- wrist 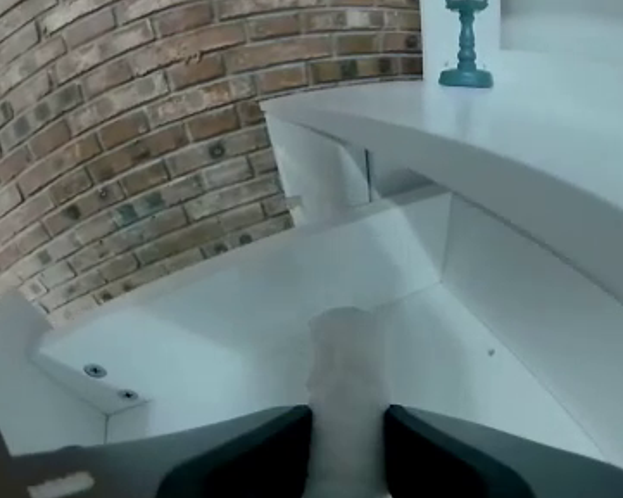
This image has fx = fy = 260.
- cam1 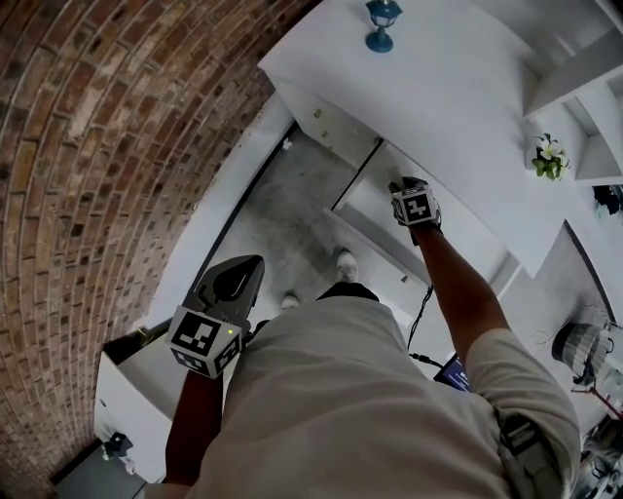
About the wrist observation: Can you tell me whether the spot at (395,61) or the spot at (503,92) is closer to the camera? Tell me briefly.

The spot at (503,92) is in front.

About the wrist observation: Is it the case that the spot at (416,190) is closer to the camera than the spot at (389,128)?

no

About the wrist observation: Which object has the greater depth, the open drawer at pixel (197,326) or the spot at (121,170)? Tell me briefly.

The spot at (121,170) is the farther one.

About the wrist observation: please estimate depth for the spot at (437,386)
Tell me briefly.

Looks like 0.130 meters.

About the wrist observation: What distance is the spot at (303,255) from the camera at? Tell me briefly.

About 0.155 meters from the camera.

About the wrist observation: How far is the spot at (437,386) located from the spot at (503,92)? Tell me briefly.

Close to 0.318 meters.

